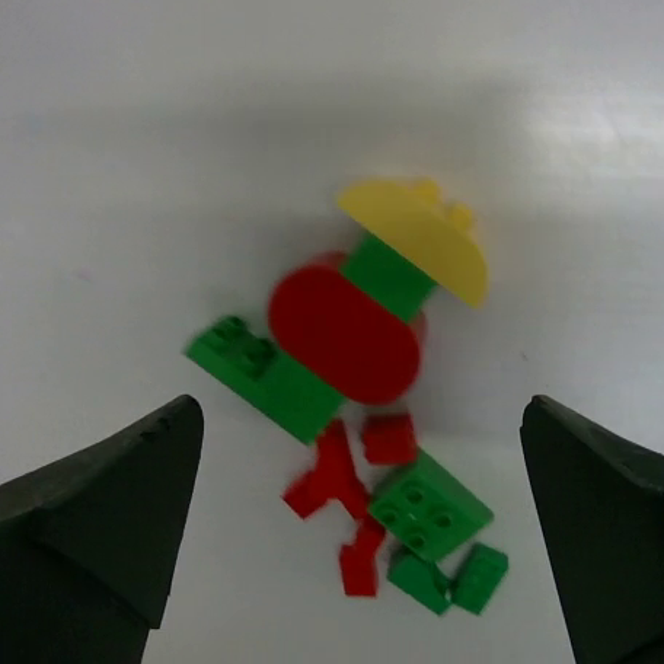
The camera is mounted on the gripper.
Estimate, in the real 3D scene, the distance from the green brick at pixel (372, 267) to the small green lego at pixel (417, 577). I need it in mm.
About 148 millimetres apart.
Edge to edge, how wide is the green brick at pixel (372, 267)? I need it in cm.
Maybe 1.8 centimetres.
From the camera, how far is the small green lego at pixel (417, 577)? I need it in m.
Depth: 0.259 metres.
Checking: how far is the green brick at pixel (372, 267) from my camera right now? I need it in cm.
Somewhere near 20.3 centimetres.
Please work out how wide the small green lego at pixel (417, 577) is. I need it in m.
About 0.018 metres across.
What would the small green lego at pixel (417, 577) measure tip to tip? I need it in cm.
Estimated 3.0 centimetres.
